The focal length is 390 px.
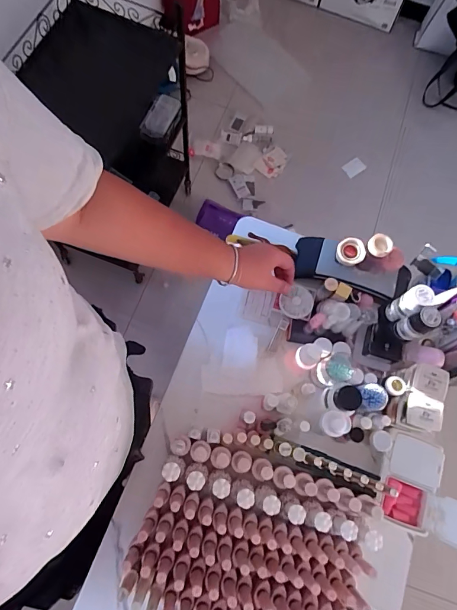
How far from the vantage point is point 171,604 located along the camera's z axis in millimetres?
519

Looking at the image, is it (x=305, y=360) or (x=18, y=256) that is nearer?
(x=18, y=256)

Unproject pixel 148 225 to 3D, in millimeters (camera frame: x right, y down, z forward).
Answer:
(-106, -106, 514)

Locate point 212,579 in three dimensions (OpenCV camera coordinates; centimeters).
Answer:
(-2.2, 37.6, 53.1)

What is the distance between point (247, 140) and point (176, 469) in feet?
4.84

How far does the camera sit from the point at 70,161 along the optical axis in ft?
1.21

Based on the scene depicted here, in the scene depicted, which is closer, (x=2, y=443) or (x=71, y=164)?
(x=2, y=443)

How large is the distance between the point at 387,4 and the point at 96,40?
142.3 cm

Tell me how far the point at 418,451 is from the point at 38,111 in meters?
0.67

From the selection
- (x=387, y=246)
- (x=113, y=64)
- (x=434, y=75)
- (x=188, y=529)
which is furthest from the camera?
(x=434, y=75)

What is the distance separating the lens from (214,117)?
1753 millimetres

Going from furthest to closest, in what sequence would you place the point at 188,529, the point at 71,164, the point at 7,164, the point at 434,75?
the point at 434,75
the point at 188,529
the point at 71,164
the point at 7,164

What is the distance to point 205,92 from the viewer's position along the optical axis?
174.3cm

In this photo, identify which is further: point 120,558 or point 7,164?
point 120,558

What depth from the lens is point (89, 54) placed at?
101.2 centimetres

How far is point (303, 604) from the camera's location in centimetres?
52.7

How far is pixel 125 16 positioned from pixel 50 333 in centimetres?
107.7

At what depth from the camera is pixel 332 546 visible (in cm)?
54.7

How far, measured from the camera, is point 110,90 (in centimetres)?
100.4

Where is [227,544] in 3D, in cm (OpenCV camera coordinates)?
(-0.2, 33.7, 54.5)

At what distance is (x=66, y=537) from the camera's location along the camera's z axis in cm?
36.4

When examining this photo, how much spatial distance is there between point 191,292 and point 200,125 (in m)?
0.82

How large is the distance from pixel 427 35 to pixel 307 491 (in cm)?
205.1
